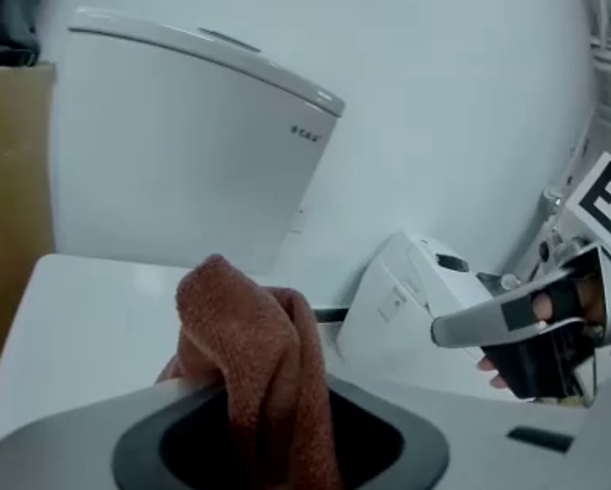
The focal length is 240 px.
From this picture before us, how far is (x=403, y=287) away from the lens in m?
0.695

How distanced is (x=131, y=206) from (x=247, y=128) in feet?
0.580

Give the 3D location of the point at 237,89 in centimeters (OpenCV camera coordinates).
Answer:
(-7.4, -17.9, 24.2)

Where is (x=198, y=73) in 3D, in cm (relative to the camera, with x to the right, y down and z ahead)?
(-11.1, -18.8, 21.4)

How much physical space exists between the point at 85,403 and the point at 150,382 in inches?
2.46

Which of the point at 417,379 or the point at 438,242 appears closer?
the point at 417,379

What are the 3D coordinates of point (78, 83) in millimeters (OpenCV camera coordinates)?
(-230, -175, 160)

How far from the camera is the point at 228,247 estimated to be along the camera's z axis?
0.354 metres

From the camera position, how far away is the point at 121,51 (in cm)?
16.5

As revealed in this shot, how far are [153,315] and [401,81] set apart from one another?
0.739 metres

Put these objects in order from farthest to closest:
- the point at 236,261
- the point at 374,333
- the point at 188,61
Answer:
the point at 374,333, the point at 236,261, the point at 188,61

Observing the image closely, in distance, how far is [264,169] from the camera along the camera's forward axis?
313 millimetres

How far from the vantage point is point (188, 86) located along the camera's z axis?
0.217m

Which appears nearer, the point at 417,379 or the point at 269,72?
the point at 269,72

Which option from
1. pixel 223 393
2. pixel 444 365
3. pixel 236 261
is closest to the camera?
pixel 223 393

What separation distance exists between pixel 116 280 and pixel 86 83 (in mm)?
227

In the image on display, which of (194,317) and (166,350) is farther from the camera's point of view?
(166,350)

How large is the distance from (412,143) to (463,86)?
289 millimetres

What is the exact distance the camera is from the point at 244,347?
75mm

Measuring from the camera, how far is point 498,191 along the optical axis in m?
1.114

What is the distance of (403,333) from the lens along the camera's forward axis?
667mm

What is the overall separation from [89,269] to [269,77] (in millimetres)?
315

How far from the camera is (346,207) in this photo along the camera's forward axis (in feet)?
2.323
